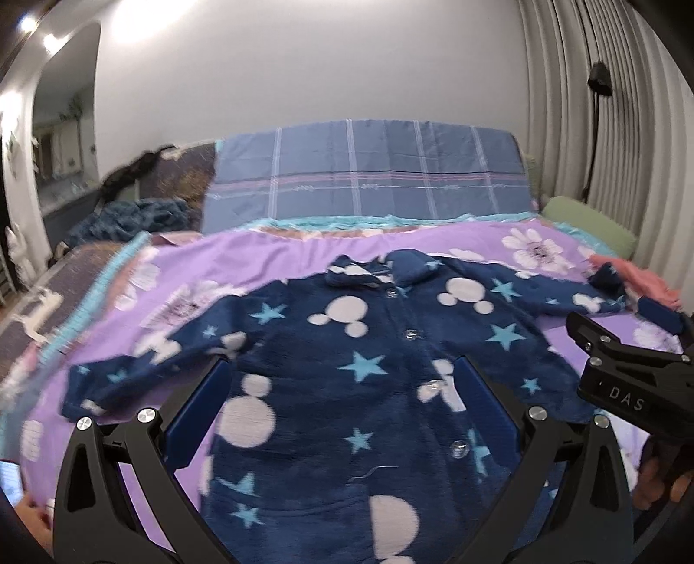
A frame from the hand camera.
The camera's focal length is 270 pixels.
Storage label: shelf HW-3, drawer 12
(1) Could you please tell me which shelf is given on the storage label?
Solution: Shelf HW-3
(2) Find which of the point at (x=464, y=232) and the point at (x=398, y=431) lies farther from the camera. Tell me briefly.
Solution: The point at (x=464, y=232) sits farther back.
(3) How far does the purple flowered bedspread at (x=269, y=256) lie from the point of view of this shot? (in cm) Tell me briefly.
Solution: 70.3 cm or so.
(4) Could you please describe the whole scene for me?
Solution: A navy button-up top with light blue stars and pale rounded shapes is spread out on a bed with a purple flowered cover. A blue-gray plaid cloth is at the head of the bed, with a pale wall behind it and gray curtains on the right. Black gripper jaws are visible at the bottom and right, and part of a hand can be seen near the right edge.
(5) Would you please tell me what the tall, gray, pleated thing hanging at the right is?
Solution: It is a curtain.
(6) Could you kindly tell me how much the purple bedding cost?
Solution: Sorry, the photo can't show that.
